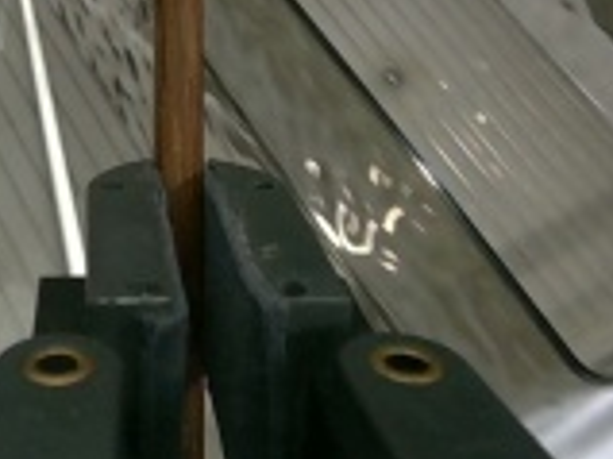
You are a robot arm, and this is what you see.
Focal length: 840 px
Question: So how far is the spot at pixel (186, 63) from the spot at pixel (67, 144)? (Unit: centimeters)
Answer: I get 22.1cm.

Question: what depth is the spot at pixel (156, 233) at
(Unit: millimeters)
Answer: That's 87mm.

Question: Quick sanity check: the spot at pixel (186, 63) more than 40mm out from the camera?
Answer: Yes.

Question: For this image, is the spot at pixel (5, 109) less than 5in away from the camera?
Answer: No.

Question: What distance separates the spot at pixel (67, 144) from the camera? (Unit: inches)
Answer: Approximately 11.6in.

